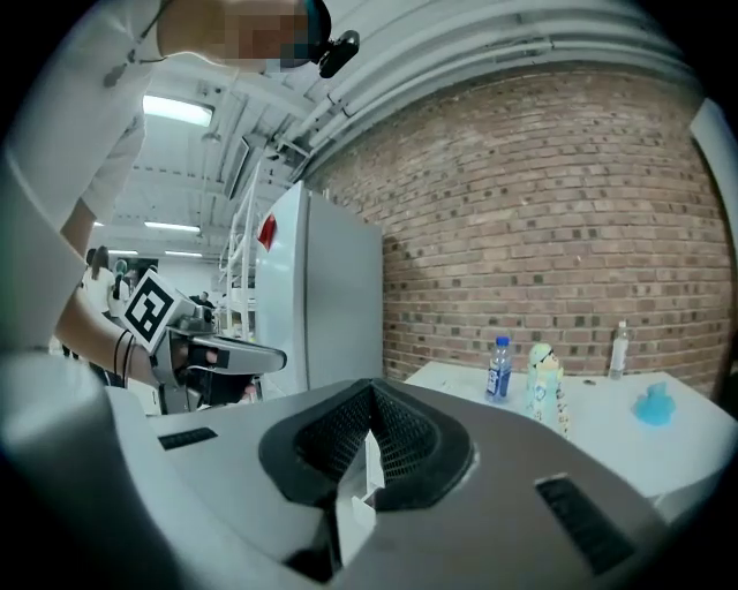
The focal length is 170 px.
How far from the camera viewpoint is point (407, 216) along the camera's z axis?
965 mm

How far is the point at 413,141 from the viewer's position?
3.021 ft

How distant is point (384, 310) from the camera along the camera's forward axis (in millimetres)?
1063

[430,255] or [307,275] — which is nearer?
[307,275]

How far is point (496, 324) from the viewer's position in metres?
0.671

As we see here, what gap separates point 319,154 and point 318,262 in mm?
1767

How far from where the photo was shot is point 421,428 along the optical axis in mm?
64

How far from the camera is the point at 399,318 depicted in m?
0.992

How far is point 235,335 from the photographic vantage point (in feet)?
5.295

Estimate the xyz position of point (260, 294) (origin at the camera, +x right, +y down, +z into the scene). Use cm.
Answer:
(-56.4, 0.2, 81.4)

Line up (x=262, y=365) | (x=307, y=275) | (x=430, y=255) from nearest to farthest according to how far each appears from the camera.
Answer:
(x=262, y=365), (x=307, y=275), (x=430, y=255)

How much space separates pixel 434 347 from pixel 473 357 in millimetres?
201

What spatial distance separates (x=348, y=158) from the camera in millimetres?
1322

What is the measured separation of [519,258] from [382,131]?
52.60 inches

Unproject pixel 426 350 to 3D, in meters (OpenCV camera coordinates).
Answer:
(0.297, 0.302, 0.882)

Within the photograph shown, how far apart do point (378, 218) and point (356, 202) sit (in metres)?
0.285

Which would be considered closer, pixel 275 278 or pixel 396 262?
pixel 275 278

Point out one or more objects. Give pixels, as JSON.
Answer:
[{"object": "desk", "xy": [645, 443]}]
